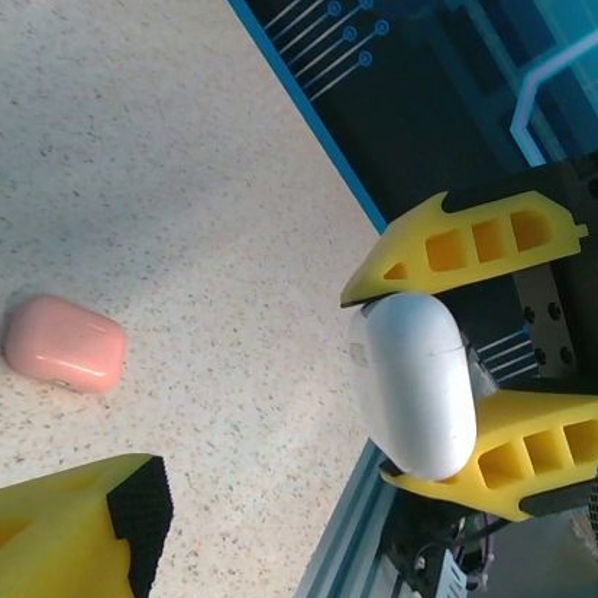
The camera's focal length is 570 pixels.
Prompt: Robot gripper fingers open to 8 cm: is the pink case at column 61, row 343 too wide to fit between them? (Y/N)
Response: N.

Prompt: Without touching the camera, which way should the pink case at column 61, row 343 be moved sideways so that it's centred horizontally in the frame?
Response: Right.

